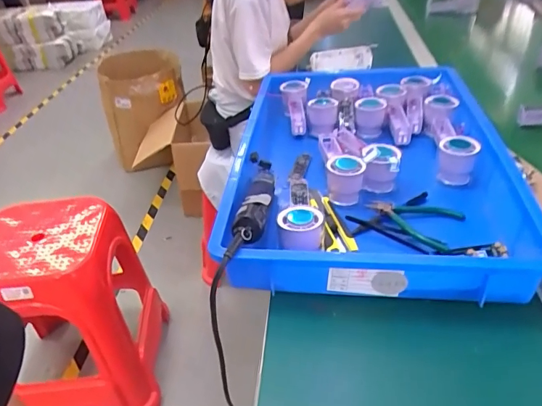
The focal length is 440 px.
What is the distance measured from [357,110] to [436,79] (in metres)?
0.203

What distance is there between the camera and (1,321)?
32.9 centimetres

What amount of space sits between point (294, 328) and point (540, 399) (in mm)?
243

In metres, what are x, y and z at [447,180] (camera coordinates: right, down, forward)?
(0.268, -0.034, 0.686)

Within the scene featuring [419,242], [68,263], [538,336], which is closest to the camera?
[538,336]

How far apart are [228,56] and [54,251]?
67.2cm

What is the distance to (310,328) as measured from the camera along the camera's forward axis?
51.1 cm

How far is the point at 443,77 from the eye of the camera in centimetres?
84.9

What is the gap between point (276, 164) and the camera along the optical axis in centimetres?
97.6

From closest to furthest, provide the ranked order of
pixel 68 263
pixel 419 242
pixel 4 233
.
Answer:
1. pixel 419 242
2. pixel 68 263
3. pixel 4 233

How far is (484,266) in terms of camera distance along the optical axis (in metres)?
0.450

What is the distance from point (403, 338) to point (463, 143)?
0.326 m

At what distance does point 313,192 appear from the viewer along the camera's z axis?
659mm

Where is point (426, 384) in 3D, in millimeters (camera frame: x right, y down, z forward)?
(154, 181, 447)

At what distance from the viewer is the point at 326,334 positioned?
50.4cm

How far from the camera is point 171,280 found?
1.910 meters

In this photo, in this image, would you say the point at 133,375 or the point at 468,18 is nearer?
the point at 133,375

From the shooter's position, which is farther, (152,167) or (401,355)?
(152,167)

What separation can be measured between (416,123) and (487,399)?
502mm

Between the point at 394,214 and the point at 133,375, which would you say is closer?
the point at 394,214

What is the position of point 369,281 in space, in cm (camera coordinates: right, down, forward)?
(10.9, 8.7, 49.6)

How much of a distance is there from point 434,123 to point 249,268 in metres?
0.479

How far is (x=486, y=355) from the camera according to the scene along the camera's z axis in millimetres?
451
